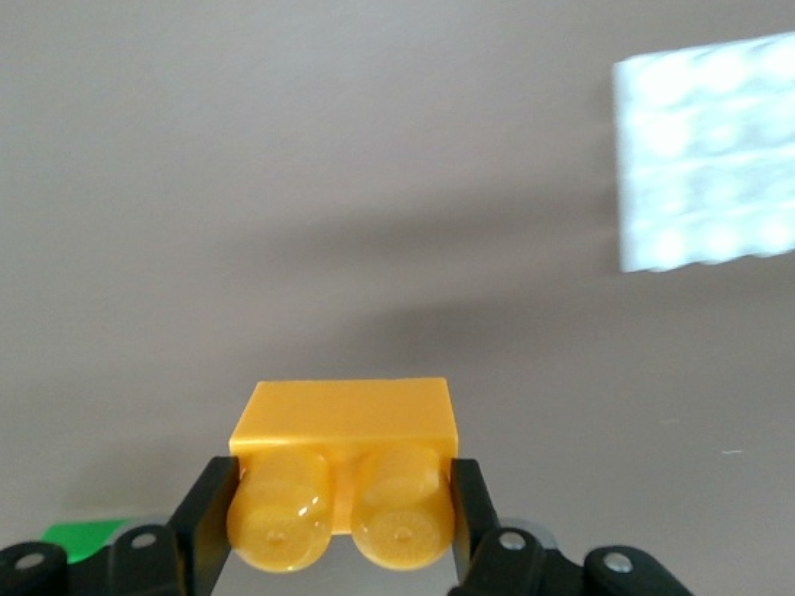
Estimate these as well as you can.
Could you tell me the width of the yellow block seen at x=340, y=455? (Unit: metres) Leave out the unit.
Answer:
0.054
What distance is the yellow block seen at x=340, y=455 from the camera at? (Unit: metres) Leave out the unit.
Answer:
0.151
